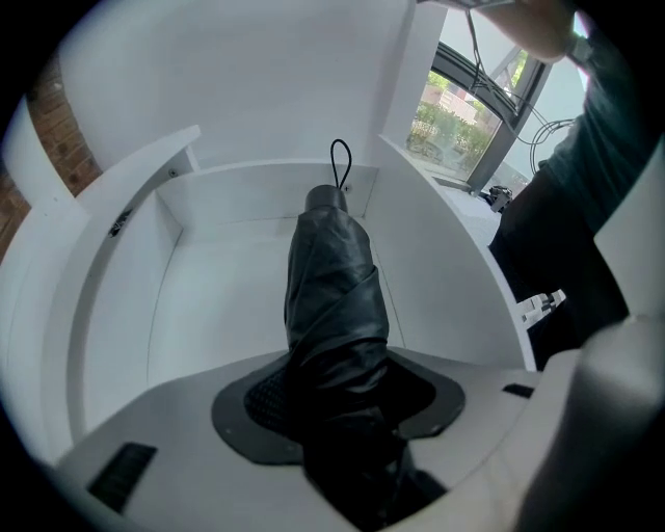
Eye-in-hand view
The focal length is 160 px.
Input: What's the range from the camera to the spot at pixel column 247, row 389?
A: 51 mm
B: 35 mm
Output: A
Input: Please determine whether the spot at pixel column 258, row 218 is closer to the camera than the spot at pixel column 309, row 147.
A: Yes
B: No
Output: A
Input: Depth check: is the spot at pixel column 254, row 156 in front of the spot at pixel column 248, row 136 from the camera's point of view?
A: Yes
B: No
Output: B
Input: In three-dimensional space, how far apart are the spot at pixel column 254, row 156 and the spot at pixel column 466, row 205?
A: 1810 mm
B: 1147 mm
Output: B
